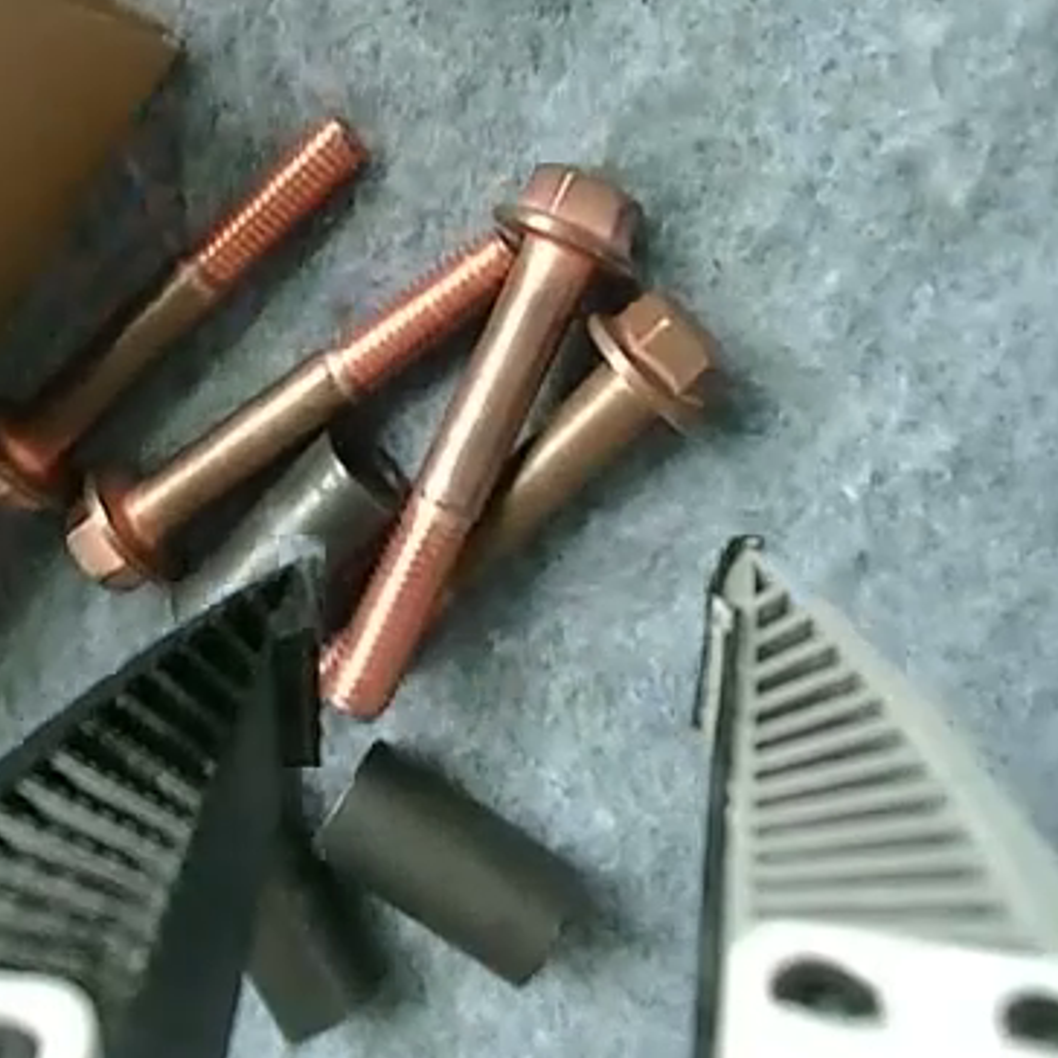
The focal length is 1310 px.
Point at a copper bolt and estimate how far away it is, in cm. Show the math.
Position in the image: (574, 219)
Edges: (377, 714), (591, 174)
Size in the image = sqrt((591 - 377)**2 + (714 - 174)**2) = 581 px
Real size ~ 7.5 cm
Distance from the camera = focal length * real size / size in the image = 1310 * 7.5 / 581 = 16.9 cm
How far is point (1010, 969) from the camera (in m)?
0.076
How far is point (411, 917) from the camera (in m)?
0.178
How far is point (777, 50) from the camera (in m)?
0.168
